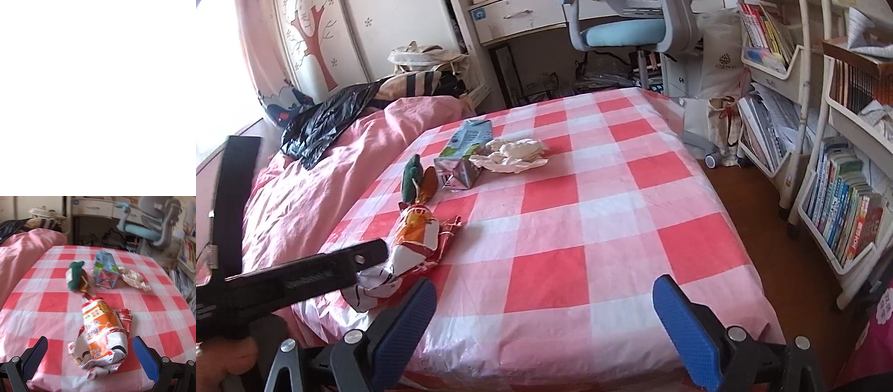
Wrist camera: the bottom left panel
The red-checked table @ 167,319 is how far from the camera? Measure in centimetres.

18.7 centimetres.

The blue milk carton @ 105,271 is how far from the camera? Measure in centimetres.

21.3 centimetres.

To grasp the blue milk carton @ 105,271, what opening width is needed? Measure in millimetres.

59 millimetres.

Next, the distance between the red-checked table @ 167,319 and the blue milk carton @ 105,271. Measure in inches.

6.9 inches.

